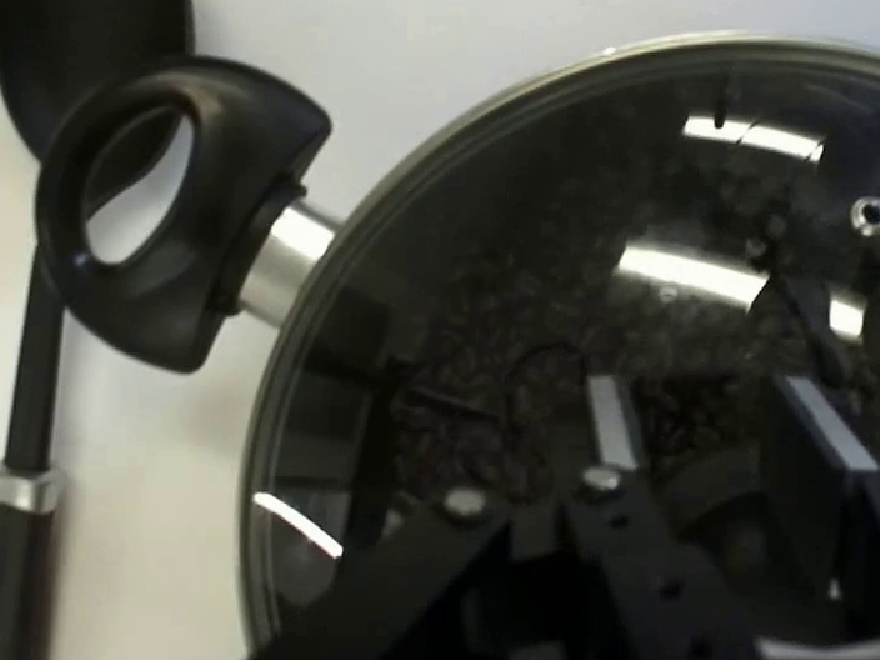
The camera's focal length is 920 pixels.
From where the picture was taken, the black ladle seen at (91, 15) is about 30.4 centimetres away.
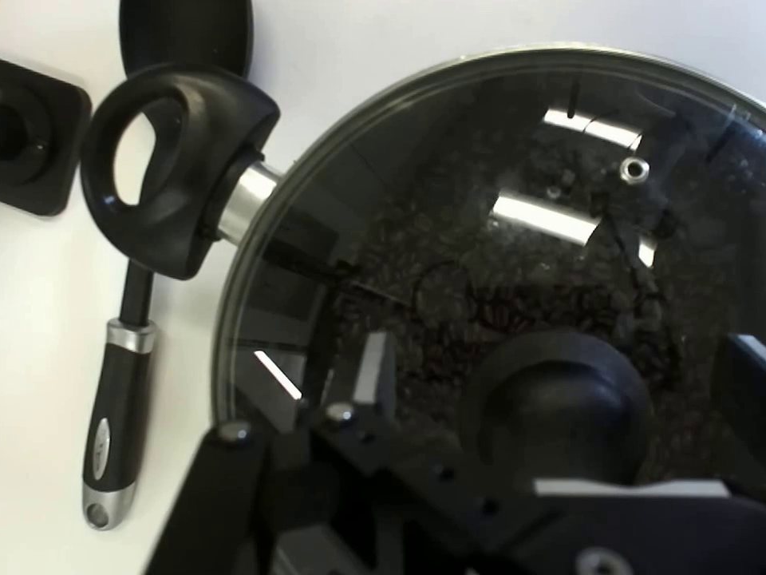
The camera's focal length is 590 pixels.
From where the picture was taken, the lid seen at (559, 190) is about 22.1 centimetres away.
